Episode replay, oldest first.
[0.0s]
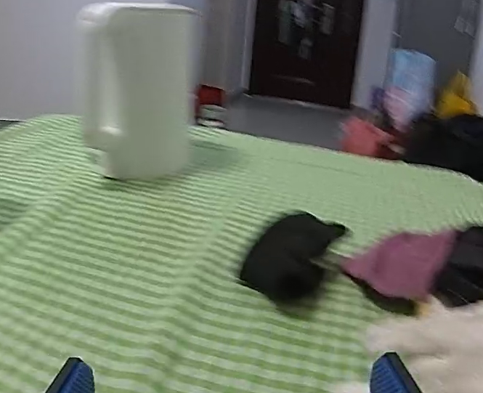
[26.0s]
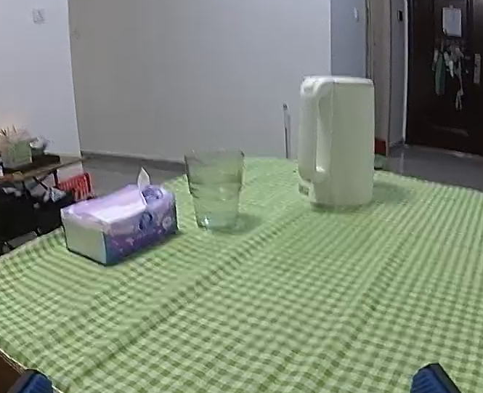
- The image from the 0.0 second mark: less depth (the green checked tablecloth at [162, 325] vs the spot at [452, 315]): the spot at [452, 315]
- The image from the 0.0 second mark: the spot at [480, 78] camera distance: 8.3 ft
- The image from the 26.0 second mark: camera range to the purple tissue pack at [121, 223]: 1.8 ft
